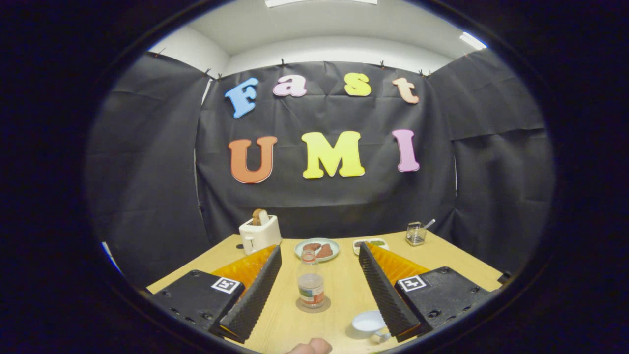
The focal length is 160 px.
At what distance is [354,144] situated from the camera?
89.0 centimetres

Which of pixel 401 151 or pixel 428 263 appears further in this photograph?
pixel 401 151

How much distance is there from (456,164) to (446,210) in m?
0.389

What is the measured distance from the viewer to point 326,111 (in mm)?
897

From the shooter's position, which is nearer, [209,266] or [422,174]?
[209,266]

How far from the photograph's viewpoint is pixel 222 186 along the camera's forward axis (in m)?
0.869

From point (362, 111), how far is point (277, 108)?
0.541m

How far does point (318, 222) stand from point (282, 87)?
1.025 metres

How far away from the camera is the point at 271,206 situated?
87.0 centimetres

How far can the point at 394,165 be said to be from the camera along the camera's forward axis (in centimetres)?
87.7

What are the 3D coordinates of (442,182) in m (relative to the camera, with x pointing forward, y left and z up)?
(0.865, -0.850, 0.009)

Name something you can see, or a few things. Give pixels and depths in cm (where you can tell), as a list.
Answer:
- round brown coaster [326, 304]: 31.6 cm
- white cup [368, 322]

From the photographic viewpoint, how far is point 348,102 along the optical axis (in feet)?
2.941

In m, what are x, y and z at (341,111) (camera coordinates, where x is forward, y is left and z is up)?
(0.898, -0.141, 0.510)

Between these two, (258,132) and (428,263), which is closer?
(428,263)

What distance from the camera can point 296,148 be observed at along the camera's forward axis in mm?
892

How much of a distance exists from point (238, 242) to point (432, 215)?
1206mm

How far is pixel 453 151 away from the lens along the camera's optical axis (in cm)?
85.0
